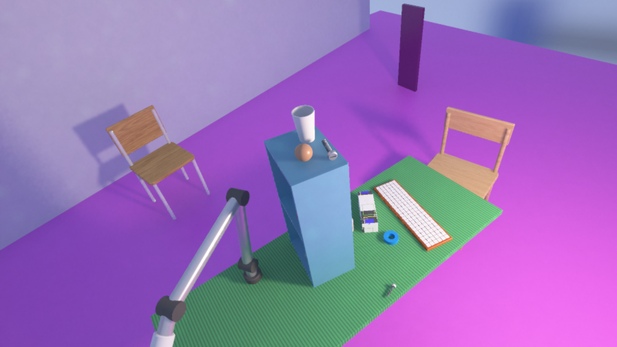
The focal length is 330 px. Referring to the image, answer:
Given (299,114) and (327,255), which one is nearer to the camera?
(299,114)

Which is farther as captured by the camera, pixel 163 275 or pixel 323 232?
pixel 163 275

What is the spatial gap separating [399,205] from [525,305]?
1204mm

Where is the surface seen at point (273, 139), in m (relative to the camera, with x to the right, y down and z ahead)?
(-0.125, -0.120, 1.168)

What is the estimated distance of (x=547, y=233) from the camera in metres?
2.407

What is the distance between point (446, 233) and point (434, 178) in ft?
1.196

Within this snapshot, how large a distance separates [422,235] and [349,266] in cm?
36.1

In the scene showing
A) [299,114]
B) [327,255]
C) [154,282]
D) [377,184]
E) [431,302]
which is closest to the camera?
[299,114]

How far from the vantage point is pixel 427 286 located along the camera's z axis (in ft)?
7.281

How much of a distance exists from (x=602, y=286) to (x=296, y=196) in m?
2.245

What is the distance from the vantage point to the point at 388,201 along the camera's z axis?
5.343 ft

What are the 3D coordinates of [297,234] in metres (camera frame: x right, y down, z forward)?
(-0.052, 0.279, 1.522)

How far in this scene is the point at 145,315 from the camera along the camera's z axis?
232.4 cm

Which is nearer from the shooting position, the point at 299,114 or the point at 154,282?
the point at 299,114

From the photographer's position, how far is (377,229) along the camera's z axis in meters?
1.511

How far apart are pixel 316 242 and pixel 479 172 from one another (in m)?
1.635

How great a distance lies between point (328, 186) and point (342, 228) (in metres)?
0.233

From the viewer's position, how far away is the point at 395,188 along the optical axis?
1688 millimetres

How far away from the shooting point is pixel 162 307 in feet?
3.177

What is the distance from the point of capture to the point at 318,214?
1.099m

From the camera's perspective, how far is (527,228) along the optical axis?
2.458 meters

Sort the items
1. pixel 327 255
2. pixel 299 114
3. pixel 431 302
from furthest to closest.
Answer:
pixel 431 302 > pixel 327 255 > pixel 299 114

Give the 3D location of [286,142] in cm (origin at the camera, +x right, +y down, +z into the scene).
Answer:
(-7.5, -10.5, 114.3)
